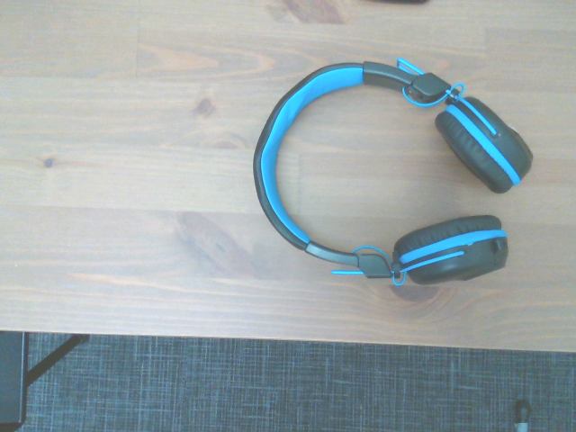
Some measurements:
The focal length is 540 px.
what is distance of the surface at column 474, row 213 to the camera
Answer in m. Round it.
0.38 meters
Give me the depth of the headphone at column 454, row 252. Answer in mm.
315 millimeters
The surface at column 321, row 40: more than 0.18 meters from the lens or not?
yes
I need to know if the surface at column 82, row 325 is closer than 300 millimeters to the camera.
no
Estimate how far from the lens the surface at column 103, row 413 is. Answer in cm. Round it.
110 centimeters
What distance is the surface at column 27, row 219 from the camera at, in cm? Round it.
39 centimeters
